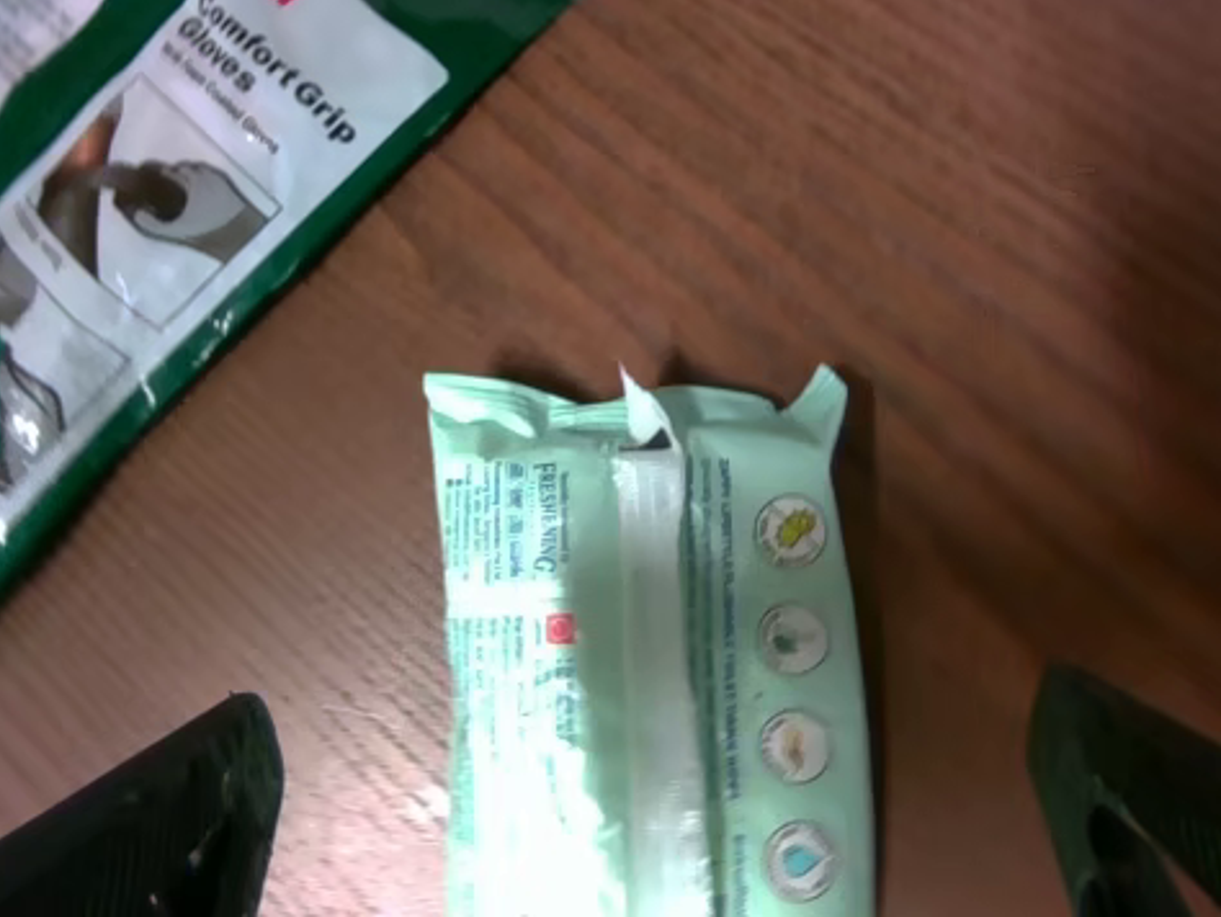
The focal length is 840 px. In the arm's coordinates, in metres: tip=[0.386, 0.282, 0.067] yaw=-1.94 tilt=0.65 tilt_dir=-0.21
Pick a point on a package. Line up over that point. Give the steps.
Package: pixel (658, 779)
Spot straight below the gripper: (664, 715)
Gap right in the image ≈ 0.000 m
Gap up in the image ≈ -0.011 m
Image right, in the arm's axes = (cos(yaw), sin(yaw)) = (cos(-1.94), sin(-1.94)) = (-0.361, -0.933)
Image up, in the arm's axes = (-sin(yaw), cos(yaw)) = (0.933, -0.361)
Move = gap right * image right + gap up * image up = 0.000 * (-0.361, -0.933) + (-0.011) * (0.933, -0.361) = (-0.010, 0.004) m
New position = tip + move = (0.386, 0.282) + (-0.010, 0.004) = (0.376, 0.286) m
Distance to move = sqrt((-0.010)^2 + 0.004^2) = 0.011 m
Lined up before moving (within 0.02 m)? 0.011 < 0.02, so yes
